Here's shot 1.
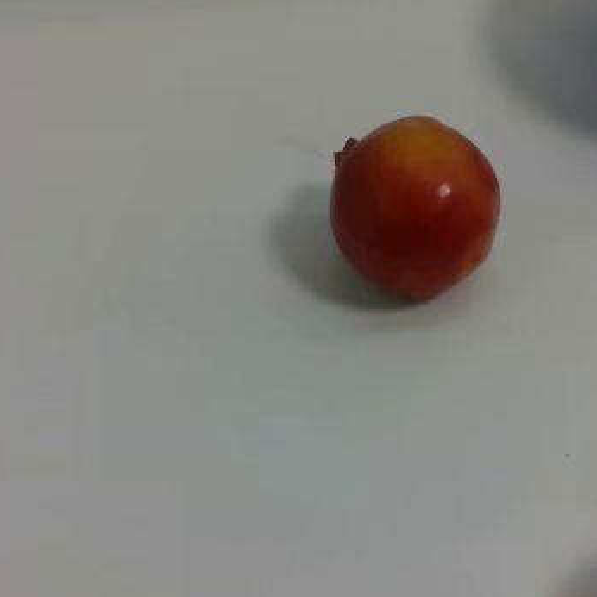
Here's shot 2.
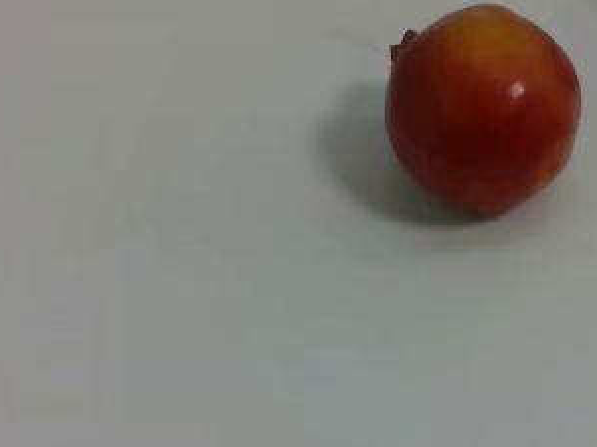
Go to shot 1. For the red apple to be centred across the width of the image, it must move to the left.
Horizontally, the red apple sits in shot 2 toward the right.
